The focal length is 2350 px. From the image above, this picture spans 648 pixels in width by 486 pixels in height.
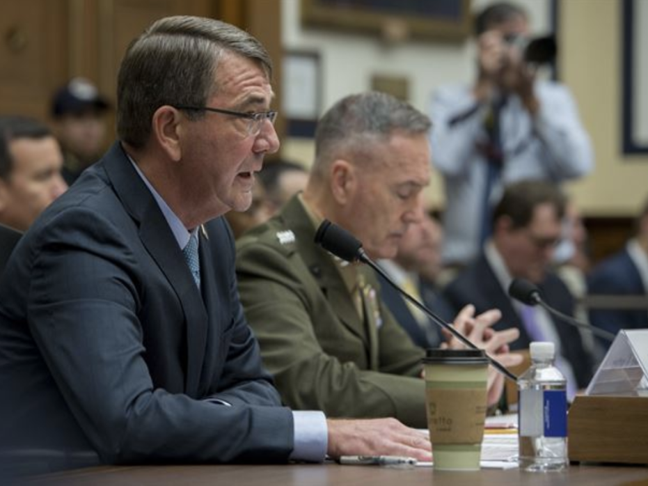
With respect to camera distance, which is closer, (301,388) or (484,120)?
(301,388)

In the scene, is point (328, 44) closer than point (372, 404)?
No

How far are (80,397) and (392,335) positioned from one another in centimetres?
197

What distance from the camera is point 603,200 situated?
46.6 feet

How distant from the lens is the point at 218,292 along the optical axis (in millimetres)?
3617

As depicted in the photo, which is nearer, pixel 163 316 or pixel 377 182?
pixel 163 316

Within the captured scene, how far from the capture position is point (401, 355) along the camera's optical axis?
493 centimetres

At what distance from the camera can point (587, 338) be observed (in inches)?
346

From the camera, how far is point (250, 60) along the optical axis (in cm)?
352

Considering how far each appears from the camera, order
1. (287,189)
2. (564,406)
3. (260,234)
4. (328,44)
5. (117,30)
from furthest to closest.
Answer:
(328,44)
(117,30)
(287,189)
(260,234)
(564,406)

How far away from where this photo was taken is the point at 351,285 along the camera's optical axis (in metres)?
4.68

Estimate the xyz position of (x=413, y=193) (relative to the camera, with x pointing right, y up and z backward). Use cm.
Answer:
(19, 10, -489)

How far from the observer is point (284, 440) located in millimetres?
3145

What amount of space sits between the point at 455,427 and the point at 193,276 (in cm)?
59

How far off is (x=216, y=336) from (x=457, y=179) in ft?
19.1

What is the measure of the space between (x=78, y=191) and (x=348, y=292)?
1334mm

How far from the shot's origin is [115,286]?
124 inches

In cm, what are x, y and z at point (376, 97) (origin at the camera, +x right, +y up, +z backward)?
(11, 30, -490)

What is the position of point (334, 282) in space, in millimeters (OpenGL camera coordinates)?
(20, -77, -4595)

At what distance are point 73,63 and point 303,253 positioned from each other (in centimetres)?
420

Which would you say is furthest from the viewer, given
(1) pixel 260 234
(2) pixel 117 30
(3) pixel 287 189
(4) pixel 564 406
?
(2) pixel 117 30

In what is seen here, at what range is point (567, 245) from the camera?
10.2 metres

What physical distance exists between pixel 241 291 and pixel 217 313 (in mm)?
880
